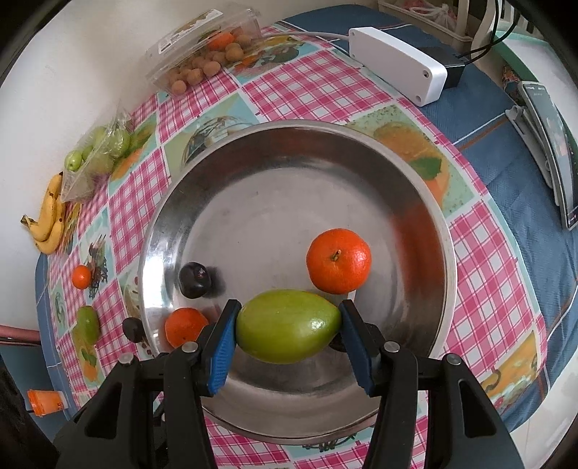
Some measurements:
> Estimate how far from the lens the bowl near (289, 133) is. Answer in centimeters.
15.0 centimeters.
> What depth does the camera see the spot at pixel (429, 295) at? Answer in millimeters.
114 millimeters.
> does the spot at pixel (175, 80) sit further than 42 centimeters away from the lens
No.
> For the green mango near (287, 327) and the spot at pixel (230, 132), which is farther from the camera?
The spot at pixel (230, 132).
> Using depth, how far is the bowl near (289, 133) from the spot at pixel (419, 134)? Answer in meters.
0.115 meters.
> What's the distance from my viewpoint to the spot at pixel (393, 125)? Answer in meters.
0.159 meters.
